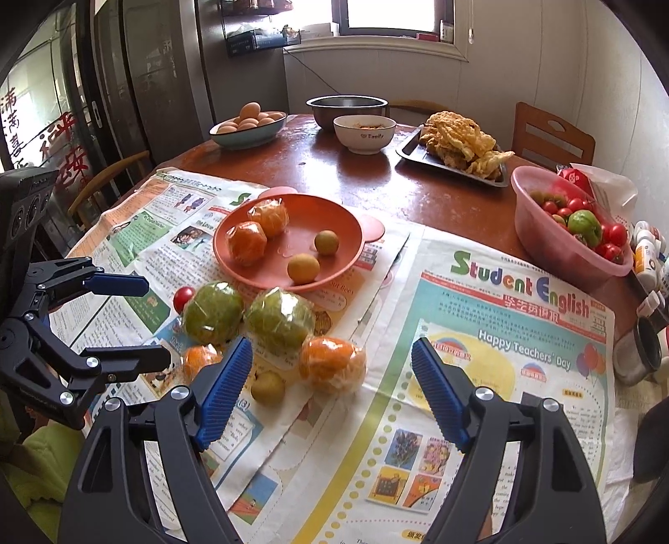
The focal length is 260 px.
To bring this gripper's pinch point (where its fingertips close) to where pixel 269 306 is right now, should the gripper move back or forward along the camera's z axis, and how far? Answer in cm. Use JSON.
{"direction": "forward", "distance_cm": 3.9}

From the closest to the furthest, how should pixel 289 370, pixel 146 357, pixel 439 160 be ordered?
pixel 146 357
pixel 289 370
pixel 439 160

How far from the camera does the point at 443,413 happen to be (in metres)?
0.077

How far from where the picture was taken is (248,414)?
0.155 m

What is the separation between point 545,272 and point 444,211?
153 millimetres

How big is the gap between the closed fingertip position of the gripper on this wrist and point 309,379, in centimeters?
3.5

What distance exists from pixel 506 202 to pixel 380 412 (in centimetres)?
36.1

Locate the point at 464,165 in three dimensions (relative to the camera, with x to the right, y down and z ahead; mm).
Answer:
(230, -191, 371)

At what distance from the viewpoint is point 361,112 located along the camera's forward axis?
45.1cm

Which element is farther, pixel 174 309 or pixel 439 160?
pixel 439 160

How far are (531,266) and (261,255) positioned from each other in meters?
0.280

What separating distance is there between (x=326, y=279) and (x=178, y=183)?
0.387 m

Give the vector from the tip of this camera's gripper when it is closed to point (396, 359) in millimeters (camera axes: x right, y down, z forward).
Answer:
(47, 25, 50)

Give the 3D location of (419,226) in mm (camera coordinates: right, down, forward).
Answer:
(100, -57, 279)

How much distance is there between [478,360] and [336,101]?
0.652 m

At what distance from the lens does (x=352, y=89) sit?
1.031 metres

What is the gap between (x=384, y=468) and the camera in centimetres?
12.8

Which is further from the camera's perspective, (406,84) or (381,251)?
(406,84)

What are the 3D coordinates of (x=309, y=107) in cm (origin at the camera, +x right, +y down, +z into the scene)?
(-11.8, -90.4, 115.8)

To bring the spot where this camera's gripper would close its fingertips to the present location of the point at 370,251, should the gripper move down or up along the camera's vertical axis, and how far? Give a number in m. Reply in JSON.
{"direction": "up", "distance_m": 0.061}

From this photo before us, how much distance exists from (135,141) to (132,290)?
4.479ft

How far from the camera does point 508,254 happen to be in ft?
0.818

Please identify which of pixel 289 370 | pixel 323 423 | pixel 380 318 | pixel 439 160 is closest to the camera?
pixel 323 423

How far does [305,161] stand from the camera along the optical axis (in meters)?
0.417

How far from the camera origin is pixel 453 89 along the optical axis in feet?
2.802

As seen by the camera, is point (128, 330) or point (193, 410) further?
point (128, 330)

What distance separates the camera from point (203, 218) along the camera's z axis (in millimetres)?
312
